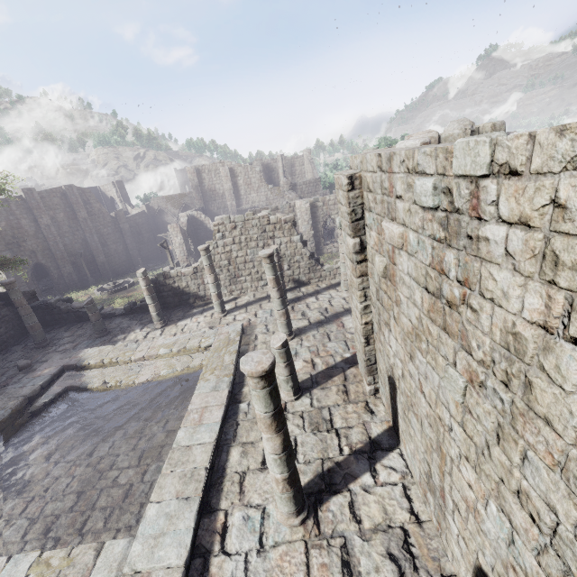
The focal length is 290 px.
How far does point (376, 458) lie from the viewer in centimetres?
714

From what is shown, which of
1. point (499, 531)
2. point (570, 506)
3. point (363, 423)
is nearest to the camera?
point (570, 506)

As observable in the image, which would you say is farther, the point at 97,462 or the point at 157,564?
the point at 97,462

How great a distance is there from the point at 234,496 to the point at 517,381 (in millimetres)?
6593

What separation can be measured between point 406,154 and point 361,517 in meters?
7.00

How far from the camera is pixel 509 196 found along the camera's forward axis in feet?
8.45

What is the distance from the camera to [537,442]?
2.69 metres

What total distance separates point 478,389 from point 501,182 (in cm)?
238

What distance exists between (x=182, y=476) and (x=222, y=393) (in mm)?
2758

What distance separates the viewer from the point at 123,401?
36.3 ft

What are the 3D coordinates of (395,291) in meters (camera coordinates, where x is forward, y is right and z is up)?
(5.70, 2.11, -0.06)

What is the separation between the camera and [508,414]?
304 cm

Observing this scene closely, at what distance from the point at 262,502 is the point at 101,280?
40.2m

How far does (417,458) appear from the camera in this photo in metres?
6.02

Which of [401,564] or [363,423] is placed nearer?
[401,564]

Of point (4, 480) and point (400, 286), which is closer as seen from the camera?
point (400, 286)

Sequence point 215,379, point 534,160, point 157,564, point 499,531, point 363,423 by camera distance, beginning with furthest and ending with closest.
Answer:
point 215,379
point 363,423
point 157,564
point 499,531
point 534,160

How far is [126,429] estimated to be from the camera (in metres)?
9.62

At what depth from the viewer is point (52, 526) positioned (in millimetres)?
7055

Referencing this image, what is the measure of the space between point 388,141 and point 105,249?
140ft

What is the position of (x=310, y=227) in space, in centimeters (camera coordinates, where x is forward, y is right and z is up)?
(2864, 219, 604)

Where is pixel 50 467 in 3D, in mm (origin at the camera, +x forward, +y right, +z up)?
(8672, -7141, -5379)

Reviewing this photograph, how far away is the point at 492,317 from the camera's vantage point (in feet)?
10.0
